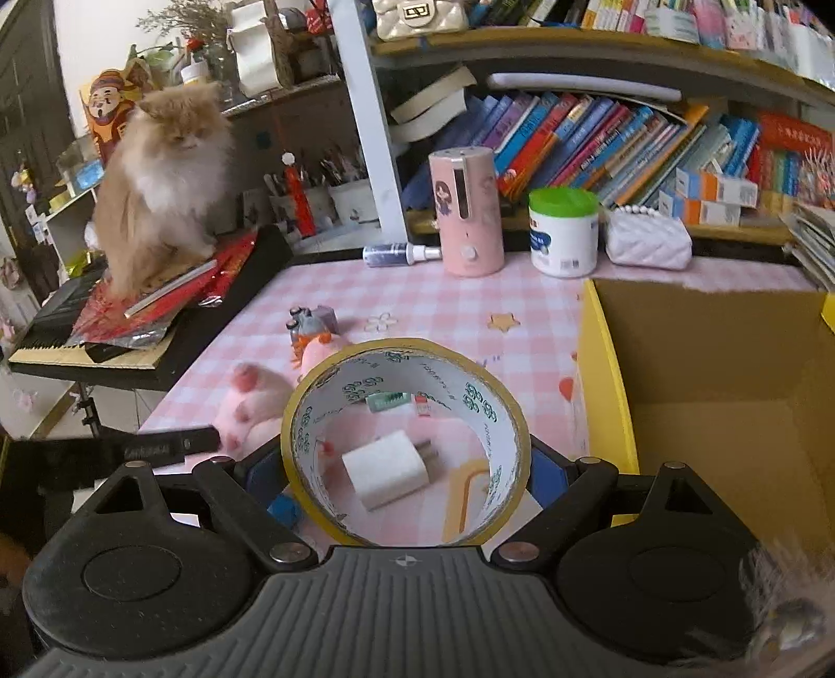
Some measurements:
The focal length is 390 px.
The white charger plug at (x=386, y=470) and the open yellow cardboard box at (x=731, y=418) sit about 294 millimeters from each other.
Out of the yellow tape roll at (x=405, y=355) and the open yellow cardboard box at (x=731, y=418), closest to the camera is the yellow tape roll.
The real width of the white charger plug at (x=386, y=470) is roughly 46 millimeters.
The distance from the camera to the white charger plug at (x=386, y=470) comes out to 262 millimeters.
